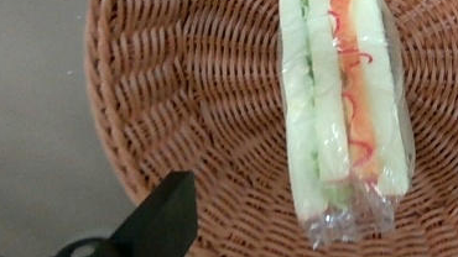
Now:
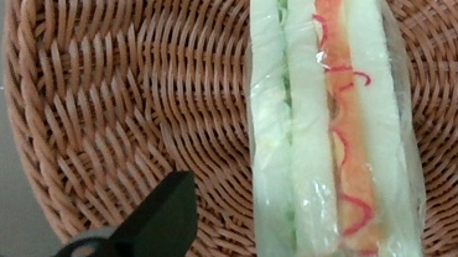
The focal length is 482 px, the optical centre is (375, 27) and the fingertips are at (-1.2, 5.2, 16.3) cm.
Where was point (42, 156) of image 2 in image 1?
[113, 122]
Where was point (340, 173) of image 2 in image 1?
[350, 124]
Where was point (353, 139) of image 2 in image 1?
[359, 100]
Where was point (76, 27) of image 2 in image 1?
[138, 22]
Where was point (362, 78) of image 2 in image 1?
[366, 58]
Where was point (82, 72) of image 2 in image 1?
[142, 57]
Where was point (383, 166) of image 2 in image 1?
[381, 118]
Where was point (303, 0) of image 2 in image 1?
out of view
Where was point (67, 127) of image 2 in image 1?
[131, 101]
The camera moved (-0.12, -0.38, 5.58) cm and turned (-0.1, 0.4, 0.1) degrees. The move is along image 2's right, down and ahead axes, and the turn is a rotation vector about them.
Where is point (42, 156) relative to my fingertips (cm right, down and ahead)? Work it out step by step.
Match in image 1: (113, 122)
Lens distortion: small
Corrected for the turn = (113, 122) rotated by (0.1, -0.4, -0.1) degrees = (109, 122)
Shift in x = 109 - 42 = 67 px
Pixels from centre = 109 - 375 = -266 px
Depth = (focal length · move right - pixels from centre · move ahead) / shift = (482 · (-0.12) - (-266) · 5.58) / 67 = (-57.84 - (-1484.28)) / 67 = 1426.44 / 67 = 21.3 cm
Right of the camera ≈ -14.9 cm
Down from the camera ≈ 5.7 cm
Offset = (right, down, depth) - fingertips = (-14.9, 5.7, 21.3) - (-1.2, 5.2, 16.3) = (-13.7, 0.5, 5.0) cm
Is that point where the fingertips would close? no
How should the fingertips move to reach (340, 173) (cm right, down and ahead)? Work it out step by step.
Match in image 1: (350, 124)
Lens distortion: small
Corrected for the turn = (350, 124) rotated by (0.1, -0.4, -0.1) degrees = (347, 123)
Shift in y = 123 - 173 = -50 px
Pixels from centre = 123 - 27 = 96 px
Depth = (focal length · move down - pixels from centre · move ahead) / shift = (482 · (-0.38) - 96 · 5.58) / (-50) = (-183.16 - 535.68) / (-50) = -718.84 / (-50) = 14.4 cm
Right of the camera = (x - centre x) · depth / focal length = (340 - 375) · 14.4 / 482 = -1.0 cm
Down from the camera = (y - centre y) · depth / focal length = (173 - 27) · 14.4 / 482 = 4.4 cm
Offset = (right, down, depth) - fingertips = (-1.0, 4.4, 14.4) - (-1.2, 5.2, 16.3) = (0.2, -0.8, -1.9) cm
Is that point where the fingertips would close? maybe
